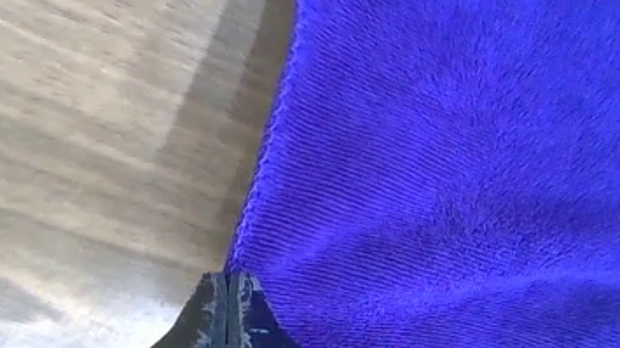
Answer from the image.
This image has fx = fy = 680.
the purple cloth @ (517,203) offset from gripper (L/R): 0.082 m right
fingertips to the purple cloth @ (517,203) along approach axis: 0.042 m
